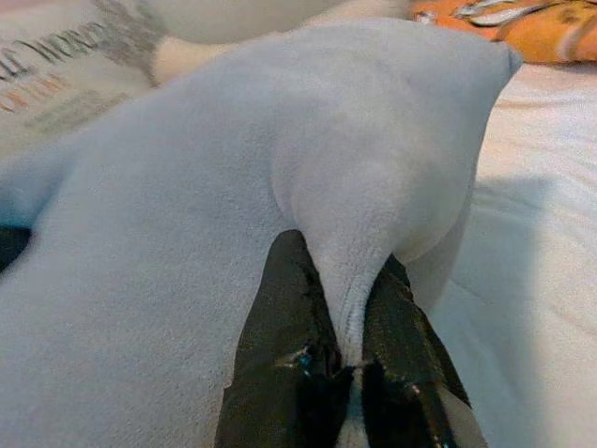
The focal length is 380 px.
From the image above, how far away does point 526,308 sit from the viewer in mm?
276

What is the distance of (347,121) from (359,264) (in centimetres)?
5.3

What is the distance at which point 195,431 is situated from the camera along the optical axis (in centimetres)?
7.6

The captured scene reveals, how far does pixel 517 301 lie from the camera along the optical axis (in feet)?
0.926

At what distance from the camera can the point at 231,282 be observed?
10.0 cm

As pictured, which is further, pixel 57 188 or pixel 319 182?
pixel 57 188

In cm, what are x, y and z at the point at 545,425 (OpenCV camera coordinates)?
(14.1, 11.5, 21.7)

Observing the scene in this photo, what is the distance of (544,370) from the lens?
0.788 ft

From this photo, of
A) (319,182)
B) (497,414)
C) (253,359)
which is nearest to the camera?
(253,359)

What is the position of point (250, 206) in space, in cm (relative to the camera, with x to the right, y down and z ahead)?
(-1.4, -0.5, 11.4)

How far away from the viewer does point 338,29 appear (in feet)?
0.582

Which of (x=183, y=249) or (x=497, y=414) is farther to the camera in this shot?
(x=497, y=414)

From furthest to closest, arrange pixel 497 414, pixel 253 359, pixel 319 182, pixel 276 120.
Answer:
pixel 497 414, pixel 276 120, pixel 319 182, pixel 253 359

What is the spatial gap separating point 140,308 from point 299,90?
85 mm

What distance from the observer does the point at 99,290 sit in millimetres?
105

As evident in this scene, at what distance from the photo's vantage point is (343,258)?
0.071 m

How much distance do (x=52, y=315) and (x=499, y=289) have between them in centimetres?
29.5

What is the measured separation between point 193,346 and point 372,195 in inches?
2.11

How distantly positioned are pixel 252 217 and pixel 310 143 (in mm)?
27

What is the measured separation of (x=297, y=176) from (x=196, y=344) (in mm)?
50

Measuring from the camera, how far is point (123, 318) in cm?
9.7

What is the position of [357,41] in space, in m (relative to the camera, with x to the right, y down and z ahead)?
(0.026, -0.080, 0.165)

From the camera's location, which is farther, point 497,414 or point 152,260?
point 497,414
